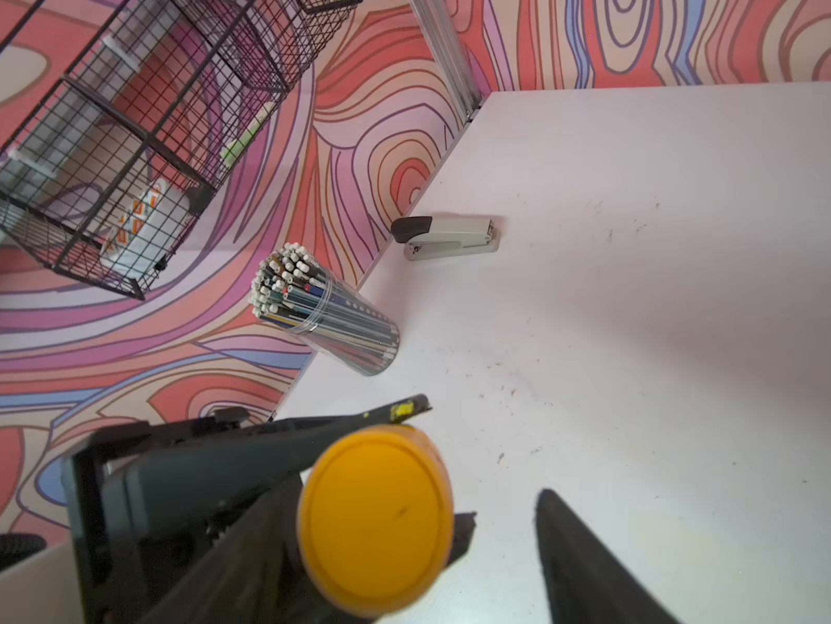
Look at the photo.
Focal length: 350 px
**Would a small rightward shift of the gripper, as seen by the wrist camera, take it away from or toward the grey stapler?**
toward

**To grab the grey stapler, should the gripper head right or left in the camera's view?**
right

